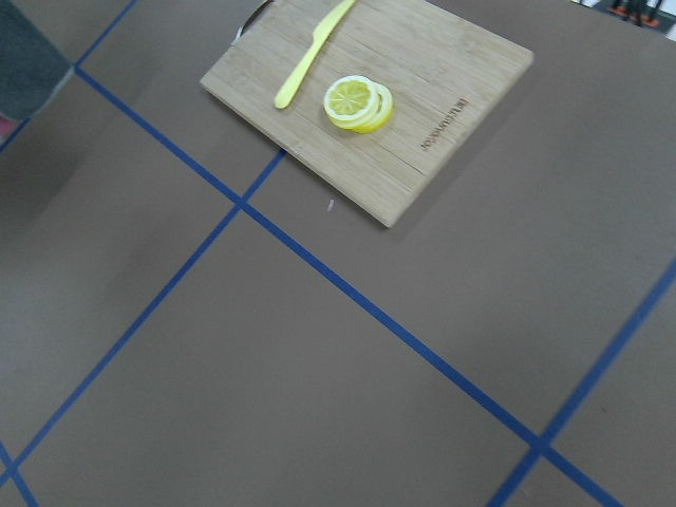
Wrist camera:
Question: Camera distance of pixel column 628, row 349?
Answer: approx. 16.2in

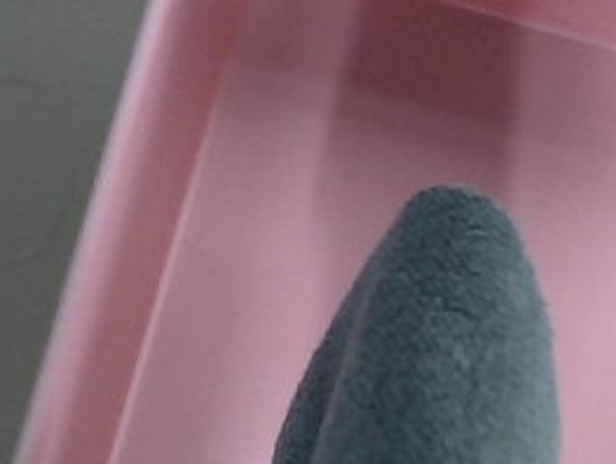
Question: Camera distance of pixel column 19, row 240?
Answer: approx. 14.3in

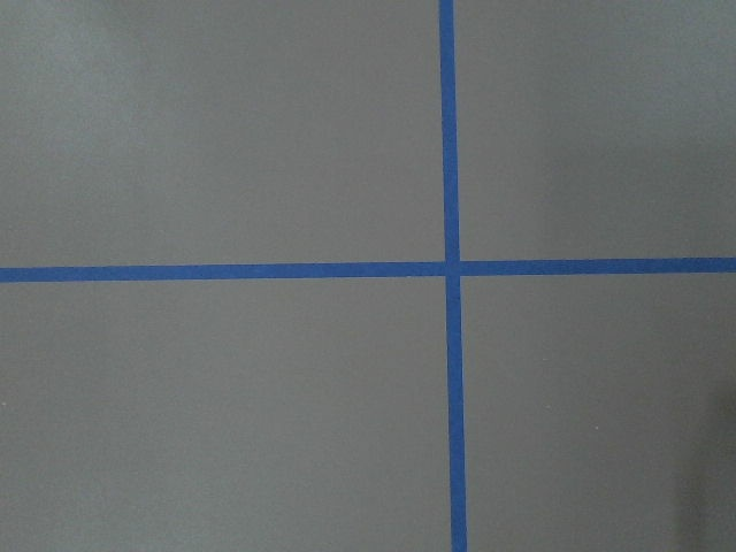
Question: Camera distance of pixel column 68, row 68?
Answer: approx. 15.0in

